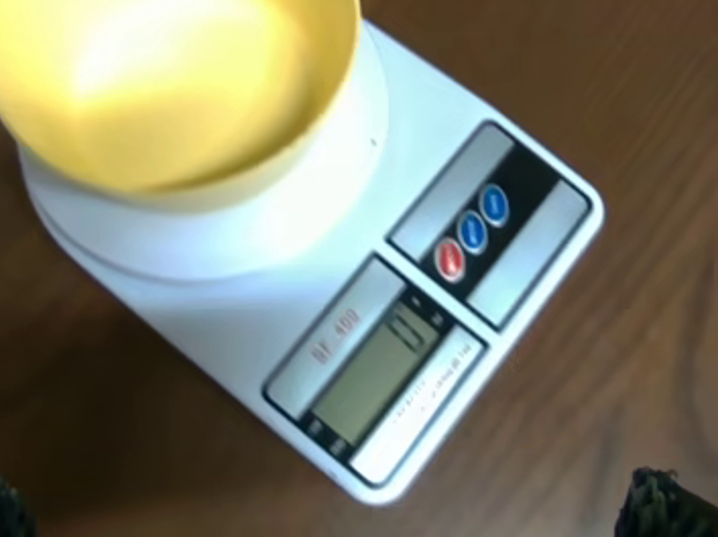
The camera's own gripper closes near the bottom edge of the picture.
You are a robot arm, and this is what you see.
Query: pointing at the pale yellow bowl at x=171, y=23: required horizontal and vertical move
Result: left by 2.3in / up by 2.0in
Query: So how far away from us is the white scale at x=348, y=293 in this picture?
Result: approx. 9.6in
Query: Does the ray from the fingers go within 0.69in of the white scale at x=348, y=293? (Y/N)
Result: N
Query: Suppose you drive the end effector forward by 10in. Would you still come up short of the pale yellow bowl at x=171, y=23? (Y/N)
Result: N
